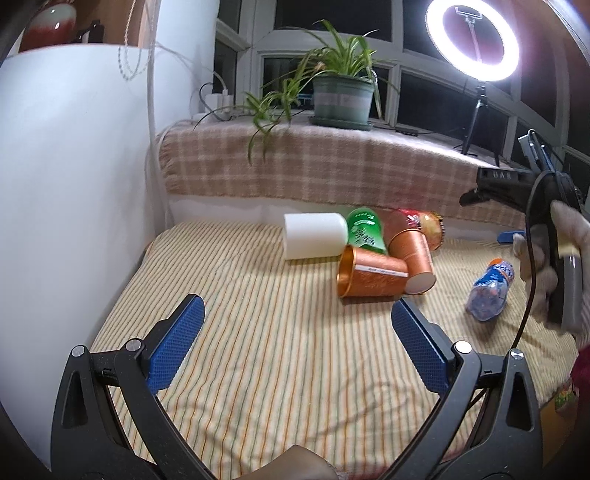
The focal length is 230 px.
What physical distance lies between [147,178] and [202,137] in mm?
152

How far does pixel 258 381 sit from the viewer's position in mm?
197

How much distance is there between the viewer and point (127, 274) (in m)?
0.35

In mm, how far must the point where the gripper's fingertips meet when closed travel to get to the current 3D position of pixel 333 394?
144

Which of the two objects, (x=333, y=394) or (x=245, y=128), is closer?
(x=333, y=394)

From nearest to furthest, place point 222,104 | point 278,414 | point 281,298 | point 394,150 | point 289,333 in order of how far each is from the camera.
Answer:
1. point 278,414
2. point 289,333
3. point 281,298
4. point 394,150
5. point 222,104

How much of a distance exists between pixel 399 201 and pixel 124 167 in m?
0.53

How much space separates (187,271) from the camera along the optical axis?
33.2 cm

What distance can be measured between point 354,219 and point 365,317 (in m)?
0.18

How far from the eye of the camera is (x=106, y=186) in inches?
10.87

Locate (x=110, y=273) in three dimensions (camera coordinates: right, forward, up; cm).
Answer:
(-32.8, 30.0, -7.1)

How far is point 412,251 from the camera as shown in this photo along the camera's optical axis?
308mm

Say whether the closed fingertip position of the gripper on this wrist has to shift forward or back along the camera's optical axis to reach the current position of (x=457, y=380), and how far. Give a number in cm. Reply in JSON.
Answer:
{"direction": "back", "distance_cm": 8.4}

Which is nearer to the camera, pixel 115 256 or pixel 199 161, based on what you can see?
pixel 115 256

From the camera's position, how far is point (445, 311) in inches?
10.80

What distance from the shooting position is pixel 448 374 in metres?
0.05

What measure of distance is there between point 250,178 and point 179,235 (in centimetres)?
18.5

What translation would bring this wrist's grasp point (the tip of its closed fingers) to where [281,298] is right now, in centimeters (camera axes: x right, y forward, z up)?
(-1.9, 17.0, -5.4)

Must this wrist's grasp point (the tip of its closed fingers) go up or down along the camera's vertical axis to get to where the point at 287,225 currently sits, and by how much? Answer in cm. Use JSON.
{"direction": "up", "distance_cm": 4.7}

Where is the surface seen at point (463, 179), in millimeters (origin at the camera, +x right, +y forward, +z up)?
(346, 364, 111)

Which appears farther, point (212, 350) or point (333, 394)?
point (212, 350)

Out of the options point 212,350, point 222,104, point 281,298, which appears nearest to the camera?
point 212,350

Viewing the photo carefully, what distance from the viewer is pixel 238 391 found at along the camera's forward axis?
0.602 ft

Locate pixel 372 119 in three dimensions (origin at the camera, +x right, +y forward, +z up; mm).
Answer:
(406, 1037, 600)

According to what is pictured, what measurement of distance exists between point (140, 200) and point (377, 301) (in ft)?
1.54

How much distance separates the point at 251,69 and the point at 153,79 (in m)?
0.75

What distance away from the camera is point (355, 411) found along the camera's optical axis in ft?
0.54
